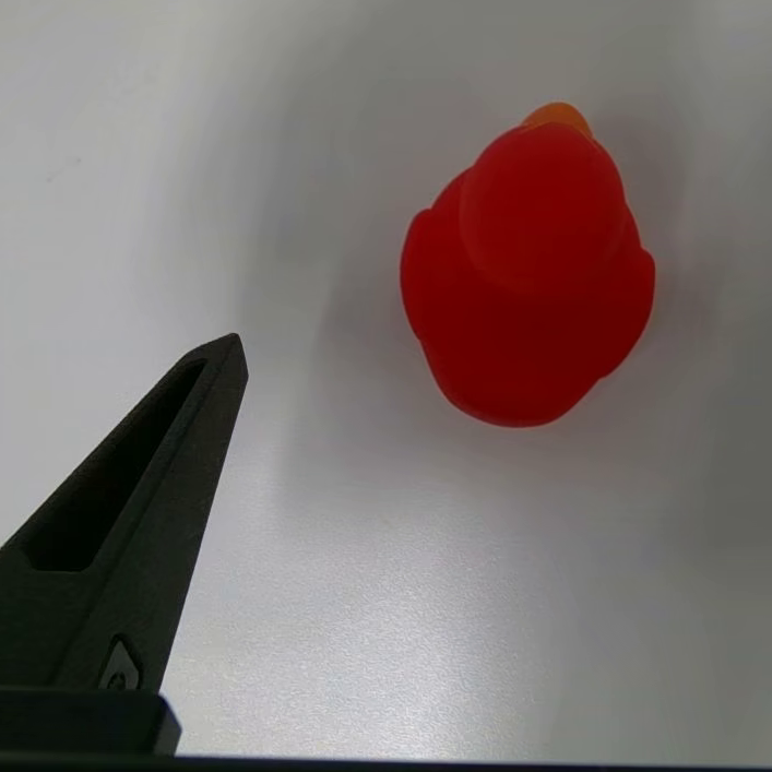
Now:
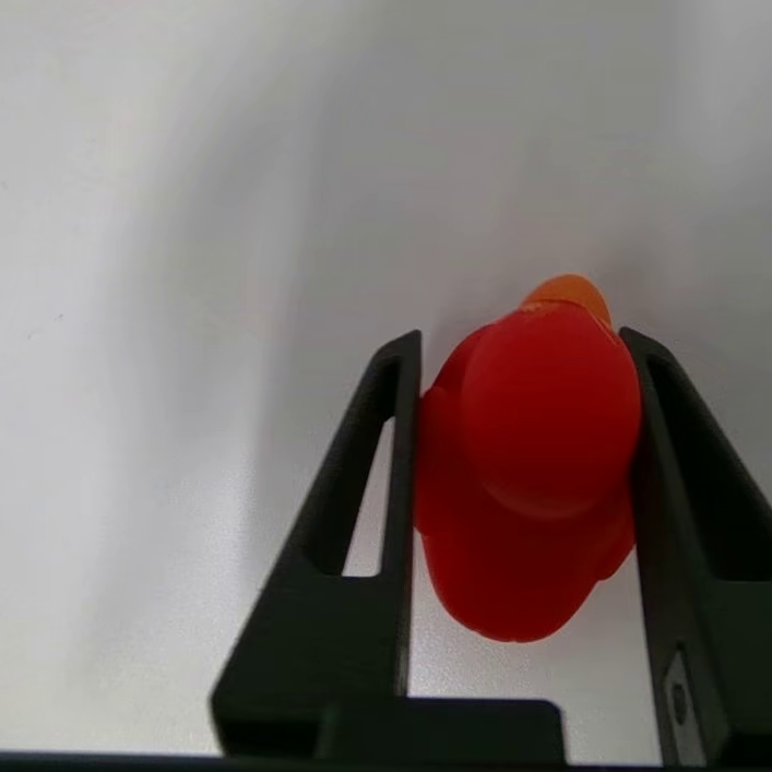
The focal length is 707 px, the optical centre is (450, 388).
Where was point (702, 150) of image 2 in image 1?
[677, 38]
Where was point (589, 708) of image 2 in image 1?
[551, 531]
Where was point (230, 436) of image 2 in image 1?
[240, 284]
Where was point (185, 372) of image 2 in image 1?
[200, 227]
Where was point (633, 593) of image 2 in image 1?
[595, 432]
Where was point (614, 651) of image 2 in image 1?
[576, 482]
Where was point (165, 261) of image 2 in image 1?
[184, 127]
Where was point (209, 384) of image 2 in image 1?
[222, 238]
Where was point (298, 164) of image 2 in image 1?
[307, 41]
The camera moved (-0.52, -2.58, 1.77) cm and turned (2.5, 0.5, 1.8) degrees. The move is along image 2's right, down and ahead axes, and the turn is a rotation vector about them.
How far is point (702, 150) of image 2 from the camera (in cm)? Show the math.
Same point in image 1: (677, 38)
Lens distortion: small
With the camera's turn undone = (677, 38) rotated by (-2.5, -0.5, -1.8) degrees = (655, 70)
Shift in y = 70 - 150 = -80 px
Pixels from centre = 70 - 388 = -318 px
Depth = (focal length * move down - pixels from centre * move ahead) / shift = (707 * (-2.58) - (-318) * 1.77) / (-80) = (-1824.06 - (-562.86)) / (-80) = -1261.2 / (-80) = 15.8 cm
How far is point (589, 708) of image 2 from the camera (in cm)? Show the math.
Same point in image 1: (551, 531)
Lens distortion: small
With the camera's turn undone = (551, 531) rotated by (-2.5, -0.5, -1.8) degrees = (551, 560)
Shift in y = 560 - 708 = -148 px
Pixels from centre = 560 - 388 = 172 px
Depth = (focal length * move down - pixels from centre * move ahead) / shift = (707 * (-2.58) - 172 * 1.77) / (-148) = (-1824.06 - 304.44) / (-148) = -2128.5 / (-148) = 14.4 cm
